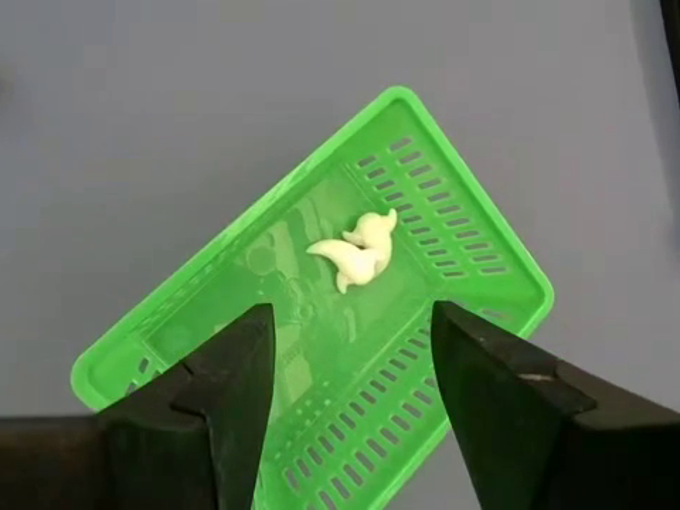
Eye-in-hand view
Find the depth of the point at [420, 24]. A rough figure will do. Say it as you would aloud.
Two hundred thirty-four millimetres.

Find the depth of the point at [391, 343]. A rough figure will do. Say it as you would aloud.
Two hundred twenty-six millimetres.

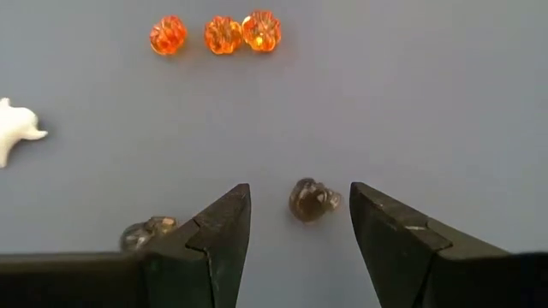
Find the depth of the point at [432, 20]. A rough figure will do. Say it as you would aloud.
One hundred seventy-seven millimetres.

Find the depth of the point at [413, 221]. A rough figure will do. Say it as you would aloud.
Seventy-two millimetres.

